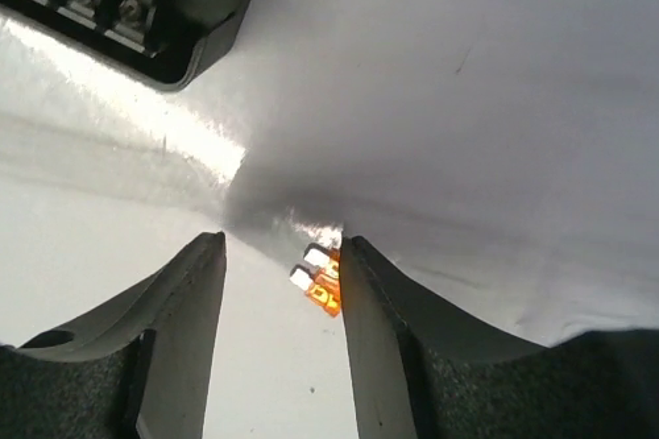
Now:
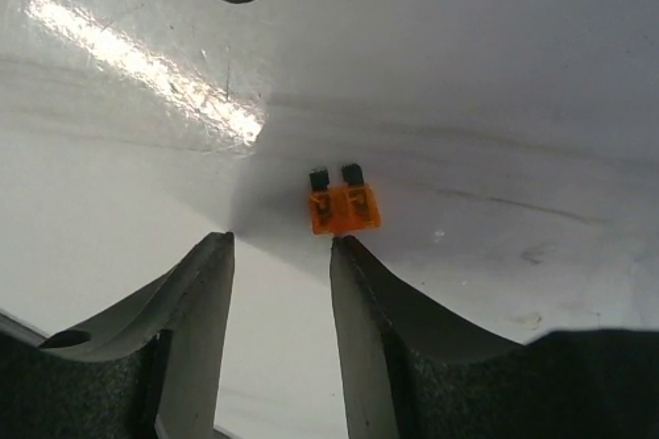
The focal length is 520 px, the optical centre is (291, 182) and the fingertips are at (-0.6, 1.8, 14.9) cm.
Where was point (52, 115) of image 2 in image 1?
[0, 158]
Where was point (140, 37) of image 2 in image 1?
[86, 100]
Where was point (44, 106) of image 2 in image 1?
out of view
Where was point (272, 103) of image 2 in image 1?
[204, 166]
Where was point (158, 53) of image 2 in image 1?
[102, 115]
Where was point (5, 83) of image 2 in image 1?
out of view
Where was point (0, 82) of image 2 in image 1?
out of view
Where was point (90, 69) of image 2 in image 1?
[39, 121]
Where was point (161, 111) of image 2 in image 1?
[103, 163]
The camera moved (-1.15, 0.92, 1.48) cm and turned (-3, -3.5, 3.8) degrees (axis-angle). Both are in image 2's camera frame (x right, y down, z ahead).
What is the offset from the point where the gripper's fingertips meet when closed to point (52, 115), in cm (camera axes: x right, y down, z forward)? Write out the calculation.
Same point in image 1: (0, 158)
Lens distortion: small
Without the rotation = (0, 158) rotated by (3, 3.5, -3.8) degrees = (38, 150)
Shift in y = 150 - 115 = 35 px
Pixels from centre = 150 - 182 = -32 px
Depth = (focal length * move down - pixels from centre * move ahead) / shift = (520 * 0.92 - (-32) * 1.48) / 35 = (478.4 - (-47.36)) / 35 = 525.76 / 35 = 15.0 cm
Right of the camera = (x - centre x) * depth / focal length = (52 - 291) * 15.0 / 520 = -6.9 cm
Down from the camera = (y - centre y) * depth / focal length = (115 - 182) * 15.0 / 520 = -1.9 cm
From the fingertips = (right, down, depth) - fingertips = (-6.9, -1.9, 15.0) - (-0.6, 1.8, 14.9) = (-6.3, -3.7, 0.1) cm
Would closing now pinch that exact spot? no
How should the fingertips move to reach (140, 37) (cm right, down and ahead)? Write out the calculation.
Same point in image 1: (86, 100)
Lens distortion: small
Without the rotation = (86, 100) rotated by (3, 3.5, -3.8) degrees = (114, 87)
Shift in y = 87 - 37 = 50 px
Pixels from centre = 87 - 182 = -95 px
Depth = (focal length * move down - pixels from centre * move ahead) / shift = (520 * 0.92 - (-95) * 1.48) / 50 = (478.4 - (-140.6)) / 50 = 619 / 50 = 12.4 cm
Right of the camera = (x - centre x) * depth / focal length = (140 - 291) * 12.4 / 520 = -3.6 cm
Down from the camera = (y - centre y) * depth / focal length = (37 - 182) * 12.4 / 520 = -3.5 cm
From the fingertips = (right, down, depth) - fingertips = (-3.6, -3.5, 12.4) - (-0.6, 1.8, 14.9) = (-3.0, -5.3, -2.5) cm
Would closing now pinch that exact spot? no
